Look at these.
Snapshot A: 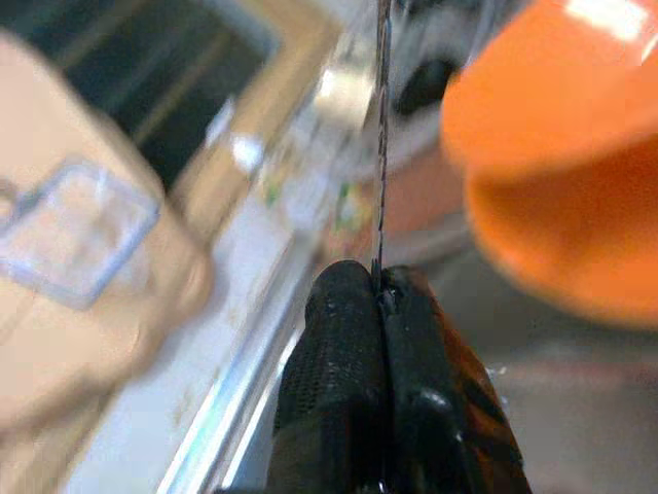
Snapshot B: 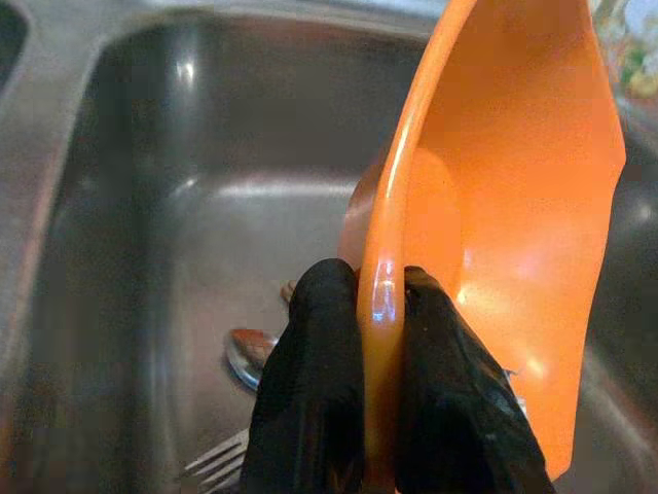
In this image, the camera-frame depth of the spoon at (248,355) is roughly 271 millimetres.
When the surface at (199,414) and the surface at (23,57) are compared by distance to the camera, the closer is the surface at (23,57).
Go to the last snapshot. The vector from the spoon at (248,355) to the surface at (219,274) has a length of 68 millimetres.
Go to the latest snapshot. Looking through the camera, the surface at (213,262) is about 310 millimetres away.
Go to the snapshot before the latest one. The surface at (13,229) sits 371 millimetres from the camera.
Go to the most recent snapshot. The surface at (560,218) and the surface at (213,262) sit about 229 millimetres from each other.
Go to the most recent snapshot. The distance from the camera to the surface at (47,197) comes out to 125 millimetres.
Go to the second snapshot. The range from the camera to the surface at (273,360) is 66 millimetres.
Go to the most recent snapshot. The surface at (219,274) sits 307 millimetres from the camera.
